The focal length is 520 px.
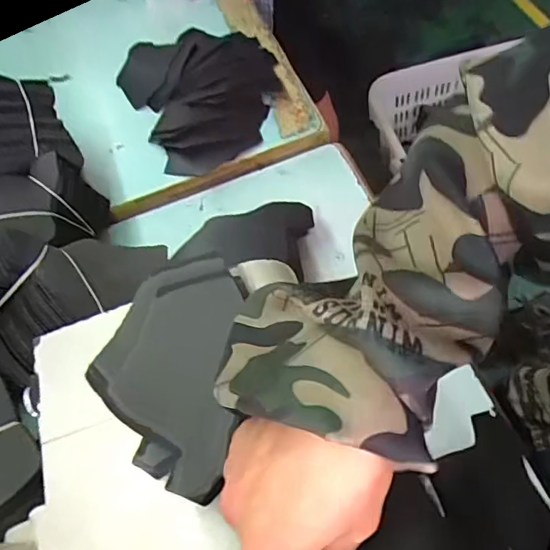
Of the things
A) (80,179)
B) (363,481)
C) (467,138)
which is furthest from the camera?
(80,179)

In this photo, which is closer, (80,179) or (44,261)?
(44,261)

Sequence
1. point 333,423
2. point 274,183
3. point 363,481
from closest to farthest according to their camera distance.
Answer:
point 333,423
point 363,481
point 274,183

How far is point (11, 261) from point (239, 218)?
0.745 feet

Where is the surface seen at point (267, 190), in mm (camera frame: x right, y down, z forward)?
(-10, -107, 659)

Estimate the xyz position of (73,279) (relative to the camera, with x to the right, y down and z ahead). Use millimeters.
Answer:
(-183, 4, 470)

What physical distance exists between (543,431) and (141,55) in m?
0.730

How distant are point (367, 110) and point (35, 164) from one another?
1.005m

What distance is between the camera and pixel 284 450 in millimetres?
229

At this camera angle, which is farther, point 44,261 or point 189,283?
point 44,261

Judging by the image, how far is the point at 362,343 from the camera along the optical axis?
208 millimetres

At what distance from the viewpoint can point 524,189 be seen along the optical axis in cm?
22.5

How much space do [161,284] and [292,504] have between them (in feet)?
0.727

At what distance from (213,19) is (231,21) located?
53mm

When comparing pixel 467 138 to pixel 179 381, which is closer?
pixel 467 138

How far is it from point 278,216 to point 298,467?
0.369 metres

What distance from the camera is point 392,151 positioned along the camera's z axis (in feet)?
3.950

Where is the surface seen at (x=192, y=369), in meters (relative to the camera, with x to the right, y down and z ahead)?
(-0.059, 0.068, 0.372)

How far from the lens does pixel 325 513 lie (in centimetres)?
22.2

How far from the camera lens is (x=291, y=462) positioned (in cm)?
22.4

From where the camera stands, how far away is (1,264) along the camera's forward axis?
17.50 inches

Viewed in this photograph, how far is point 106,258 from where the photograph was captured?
51.5cm

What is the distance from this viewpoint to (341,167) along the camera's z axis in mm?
655
